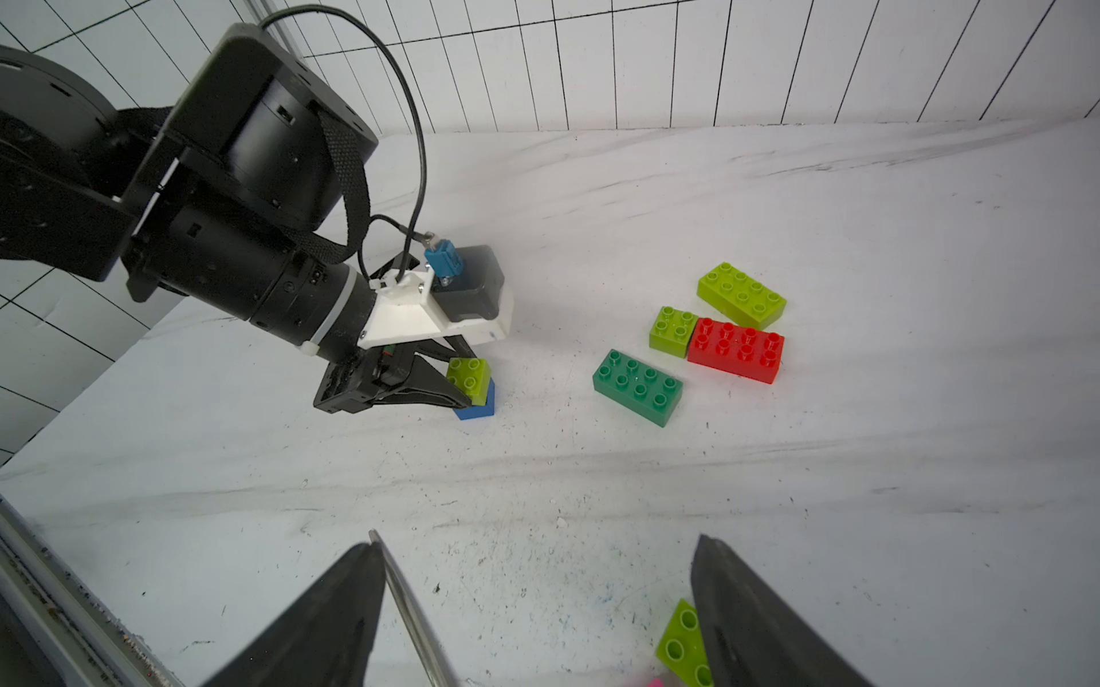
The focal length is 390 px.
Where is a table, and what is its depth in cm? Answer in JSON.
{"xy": [834, 476], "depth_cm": 25.5}
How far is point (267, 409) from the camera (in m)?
0.401
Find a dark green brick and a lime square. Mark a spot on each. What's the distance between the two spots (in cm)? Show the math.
Dark green brick: pixel (638, 387), depth ≈ 30.2 cm
Lime square: pixel (672, 330), depth ≈ 32.7 cm
Difference across the image ≈ 5.5 cm
Depth difference = 32.7 − 30.2 = 2.5 cm
Distance = √(difference across the image² + depth difference²) = √(5.5² + 2.5²) = 6.0 cm
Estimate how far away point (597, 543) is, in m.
0.263
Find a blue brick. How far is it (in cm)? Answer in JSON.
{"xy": [476, 410], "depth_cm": 33.2}
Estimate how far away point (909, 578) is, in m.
0.218
